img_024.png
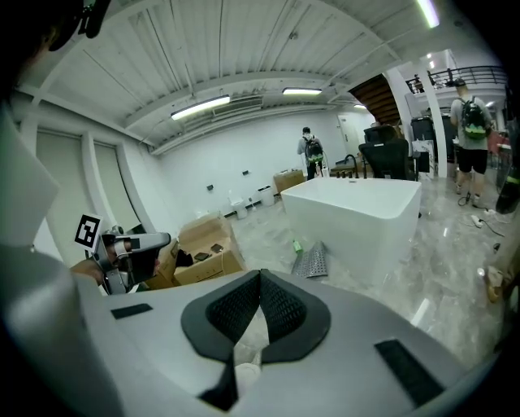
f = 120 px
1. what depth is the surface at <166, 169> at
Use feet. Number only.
9.8
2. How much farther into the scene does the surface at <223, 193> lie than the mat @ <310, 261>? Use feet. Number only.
8.2
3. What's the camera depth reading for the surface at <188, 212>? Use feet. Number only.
11.0
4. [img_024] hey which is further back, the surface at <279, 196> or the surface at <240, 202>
surface at <279, 196>
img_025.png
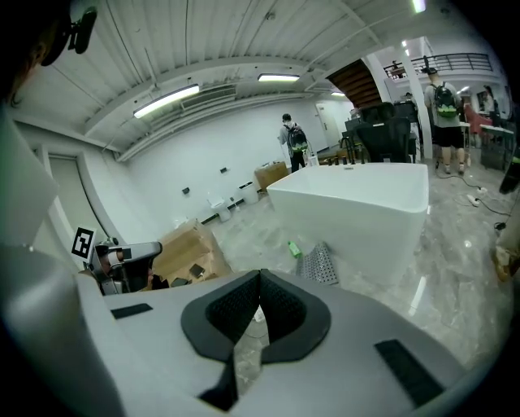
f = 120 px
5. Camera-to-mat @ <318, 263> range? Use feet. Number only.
2.8
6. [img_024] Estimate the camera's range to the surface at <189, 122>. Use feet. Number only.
8.3
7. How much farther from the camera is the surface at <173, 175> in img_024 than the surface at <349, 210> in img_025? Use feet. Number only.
8.1
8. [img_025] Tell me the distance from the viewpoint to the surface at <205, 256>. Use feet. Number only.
2.9
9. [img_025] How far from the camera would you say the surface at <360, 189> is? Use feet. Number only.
2.1
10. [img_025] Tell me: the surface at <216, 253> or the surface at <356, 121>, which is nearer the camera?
surface at <216, 253>
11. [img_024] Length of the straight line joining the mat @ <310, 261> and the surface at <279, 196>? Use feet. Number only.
9.7
